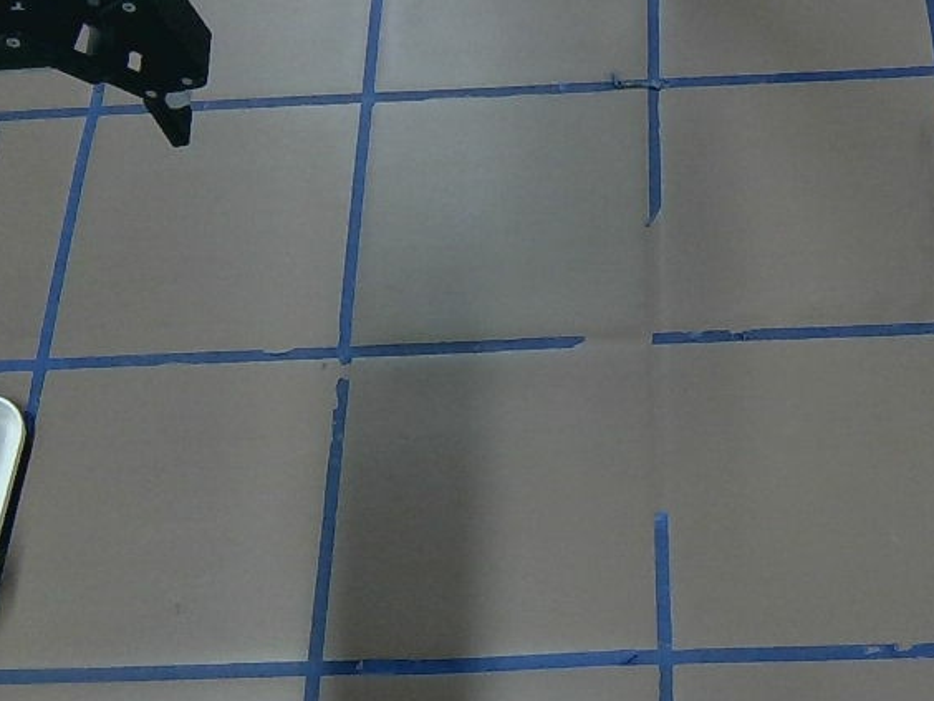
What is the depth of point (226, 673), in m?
0.798
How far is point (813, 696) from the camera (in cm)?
76.8
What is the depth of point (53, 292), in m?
0.935
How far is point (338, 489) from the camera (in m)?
0.851
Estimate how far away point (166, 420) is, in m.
0.878
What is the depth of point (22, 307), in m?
0.926
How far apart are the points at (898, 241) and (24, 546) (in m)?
0.692
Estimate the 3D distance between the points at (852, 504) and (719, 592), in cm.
11.5
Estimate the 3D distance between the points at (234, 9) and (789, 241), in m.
0.547
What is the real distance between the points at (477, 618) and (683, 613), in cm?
14.2
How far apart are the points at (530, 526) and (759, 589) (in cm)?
16.8
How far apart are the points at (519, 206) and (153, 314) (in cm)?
30.2
